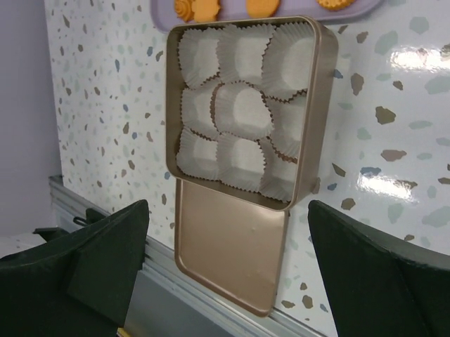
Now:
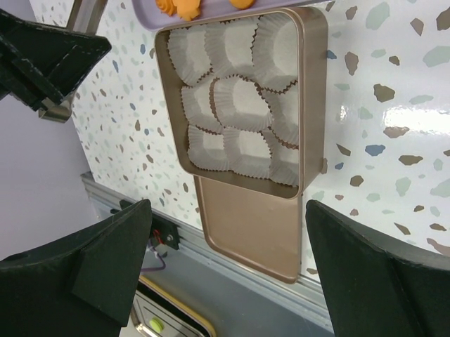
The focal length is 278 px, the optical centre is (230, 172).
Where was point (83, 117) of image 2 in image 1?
[68, 115]
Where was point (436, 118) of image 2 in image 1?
[434, 144]
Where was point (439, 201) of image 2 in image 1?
[430, 231]
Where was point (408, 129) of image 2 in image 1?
[405, 153]
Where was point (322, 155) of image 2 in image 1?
[316, 174]
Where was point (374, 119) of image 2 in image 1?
[372, 141]
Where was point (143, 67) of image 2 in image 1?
[146, 69]
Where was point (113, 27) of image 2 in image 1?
[124, 27]
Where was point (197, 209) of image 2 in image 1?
[172, 224]
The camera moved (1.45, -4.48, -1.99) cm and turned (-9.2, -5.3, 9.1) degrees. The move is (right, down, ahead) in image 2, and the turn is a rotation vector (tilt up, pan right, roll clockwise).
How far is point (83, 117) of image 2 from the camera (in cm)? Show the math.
Match in image 1: (68, 115)
Lens distortion: small
Corrected for the turn = (68, 115) rotated by (9.2, 5.3, -9.1) degrees = (85, 95)
Shift in y = 95 - 117 = -22 px
Pixels from centre = 95 - 172 = -77 px
Depth = (focal length * move down - pixels from centre * move ahead) / shift = (278 * (-4.48) - (-77) * (-1.99)) / (-22) = (-1245.44 - 153.23) / (-22) = -1398.67 / (-22) = 63.6 cm
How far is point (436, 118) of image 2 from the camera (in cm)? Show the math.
Match in image 1: (434, 144)
Lens distortion: small
Corrected for the turn = (434, 144) rotated by (9.2, 5.3, -9.1) degrees = (475, 55)
Shift in y = 55 - 118 = -63 px
Pixels from centre = 55 - 172 = -117 px
Depth = (focal length * move down - pixels from centre * move ahead) / shift = (278 * (-4.48) - (-117) * (-1.99)) / (-63) = (-1245.44 - 232.83) / (-63) = -1478.27 / (-63) = 23.5 cm
